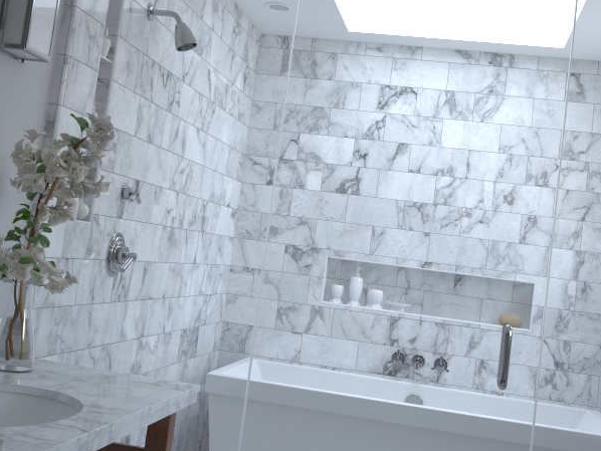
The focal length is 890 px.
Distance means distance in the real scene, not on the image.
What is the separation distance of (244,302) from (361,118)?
1853 millimetres

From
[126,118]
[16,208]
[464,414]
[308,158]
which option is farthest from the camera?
[308,158]

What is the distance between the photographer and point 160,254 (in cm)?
616

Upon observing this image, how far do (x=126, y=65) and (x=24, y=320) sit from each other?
14.1ft

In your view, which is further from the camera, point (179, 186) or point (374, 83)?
point (374, 83)

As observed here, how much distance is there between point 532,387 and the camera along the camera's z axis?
639 centimetres

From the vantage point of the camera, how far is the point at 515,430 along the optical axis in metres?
5.55

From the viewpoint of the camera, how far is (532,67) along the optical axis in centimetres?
754

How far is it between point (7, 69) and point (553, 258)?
5.10 metres

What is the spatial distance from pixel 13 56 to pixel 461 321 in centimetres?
464

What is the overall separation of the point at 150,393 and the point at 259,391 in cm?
354

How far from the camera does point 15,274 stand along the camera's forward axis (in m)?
2.37

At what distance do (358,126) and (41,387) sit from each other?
214 inches

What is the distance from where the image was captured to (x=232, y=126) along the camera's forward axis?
7347 mm

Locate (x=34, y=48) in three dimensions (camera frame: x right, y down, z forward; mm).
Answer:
(-754, -502, 2499)

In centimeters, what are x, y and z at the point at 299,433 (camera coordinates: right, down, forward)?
(0, 131, 570)

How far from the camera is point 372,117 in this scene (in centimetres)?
745

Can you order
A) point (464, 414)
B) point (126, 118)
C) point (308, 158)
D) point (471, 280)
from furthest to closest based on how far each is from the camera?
point (308, 158) > point (471, 280) > point (126, 118) > point (464, 414)

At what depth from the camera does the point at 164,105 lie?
659cm

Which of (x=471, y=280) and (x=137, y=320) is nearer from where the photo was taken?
(x=137, y=320)

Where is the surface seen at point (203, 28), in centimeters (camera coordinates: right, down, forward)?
(-79, -161, 721)

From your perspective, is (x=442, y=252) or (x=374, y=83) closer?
(x=442, y=252)

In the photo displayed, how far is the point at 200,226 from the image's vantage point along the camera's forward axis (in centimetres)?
667
